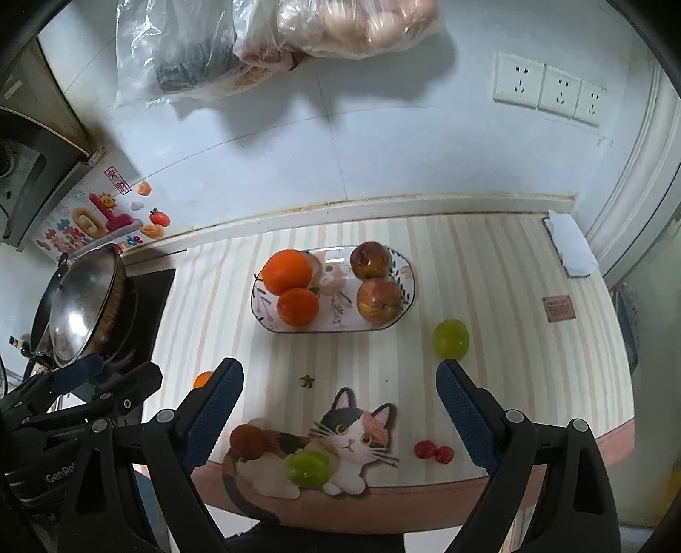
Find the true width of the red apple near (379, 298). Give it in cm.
6.4
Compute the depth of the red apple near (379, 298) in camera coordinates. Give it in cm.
35.6
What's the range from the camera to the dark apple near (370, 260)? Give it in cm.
39.1
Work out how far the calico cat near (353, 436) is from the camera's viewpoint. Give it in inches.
13.0
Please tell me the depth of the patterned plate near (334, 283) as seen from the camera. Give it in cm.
45.2
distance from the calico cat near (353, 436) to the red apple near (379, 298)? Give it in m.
0.200
